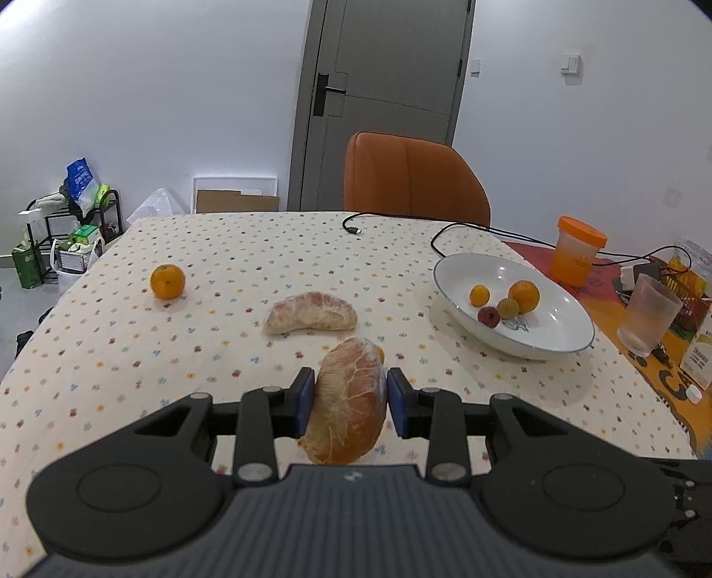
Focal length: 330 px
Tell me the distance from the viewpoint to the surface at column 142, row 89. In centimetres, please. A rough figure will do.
I'd say 121 cm.

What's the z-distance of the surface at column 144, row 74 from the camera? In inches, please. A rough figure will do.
The surface at column 144, row 74 sits about 46 in away.

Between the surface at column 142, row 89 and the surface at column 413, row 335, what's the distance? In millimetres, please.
It's about 1836 mm.

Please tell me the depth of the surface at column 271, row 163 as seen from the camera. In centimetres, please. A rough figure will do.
The camera is 162 cm from the surface at column 271, row 163.

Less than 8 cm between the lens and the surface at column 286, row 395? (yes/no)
No

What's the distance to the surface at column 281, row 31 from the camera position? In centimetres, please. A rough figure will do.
I'd say 124 cm.

